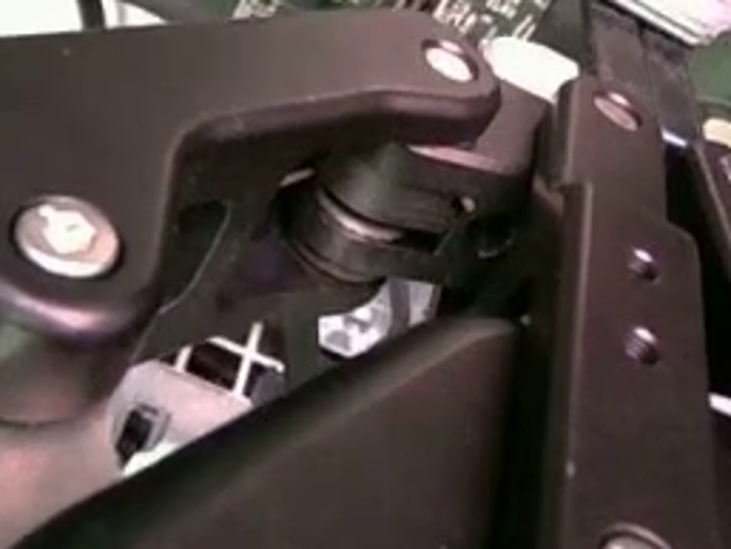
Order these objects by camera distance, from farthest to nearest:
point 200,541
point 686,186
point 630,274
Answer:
point 686,186, point 630,274, point 200,541

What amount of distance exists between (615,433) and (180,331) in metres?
0.042

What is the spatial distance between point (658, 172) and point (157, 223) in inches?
2.14

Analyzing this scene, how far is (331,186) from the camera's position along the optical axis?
11.1 centimetres

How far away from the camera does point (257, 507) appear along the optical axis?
0.067 metres

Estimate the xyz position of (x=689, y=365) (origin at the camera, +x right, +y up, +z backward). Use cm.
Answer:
(2.4, -0.7, -8.3)

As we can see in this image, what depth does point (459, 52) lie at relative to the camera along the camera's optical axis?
0.116m

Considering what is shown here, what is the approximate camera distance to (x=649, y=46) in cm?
14.4

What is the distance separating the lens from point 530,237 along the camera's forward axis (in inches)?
4.03

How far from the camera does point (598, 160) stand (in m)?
0.107

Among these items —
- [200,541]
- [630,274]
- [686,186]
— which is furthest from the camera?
[686,186]

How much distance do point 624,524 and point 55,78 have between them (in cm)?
5.1

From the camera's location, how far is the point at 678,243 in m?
0.098

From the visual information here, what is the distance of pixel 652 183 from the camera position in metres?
0.108

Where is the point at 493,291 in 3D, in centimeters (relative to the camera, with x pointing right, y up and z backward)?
(1.2, -0.2, -10.8)

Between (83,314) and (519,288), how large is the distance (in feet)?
0.137

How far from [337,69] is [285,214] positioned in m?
0.017

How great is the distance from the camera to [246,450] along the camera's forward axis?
0.071 meters

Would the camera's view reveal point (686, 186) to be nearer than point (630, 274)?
No

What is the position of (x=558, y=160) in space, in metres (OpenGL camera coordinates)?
(0.018, 0.011, -0.106)

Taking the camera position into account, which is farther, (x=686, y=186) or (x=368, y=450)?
(x=686, y=186)

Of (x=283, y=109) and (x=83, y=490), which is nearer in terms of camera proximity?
(x=83, y=490)

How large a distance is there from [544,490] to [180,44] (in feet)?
0.164
